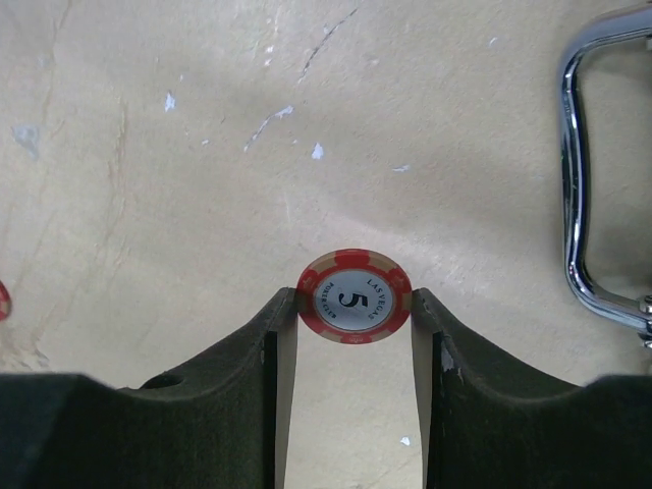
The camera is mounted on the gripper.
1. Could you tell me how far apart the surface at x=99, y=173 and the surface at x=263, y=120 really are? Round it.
Around 9 cm.
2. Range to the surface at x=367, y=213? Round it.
Around 20 cm.
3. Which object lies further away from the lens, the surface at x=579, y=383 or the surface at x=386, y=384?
The surface at x=386, y=384.
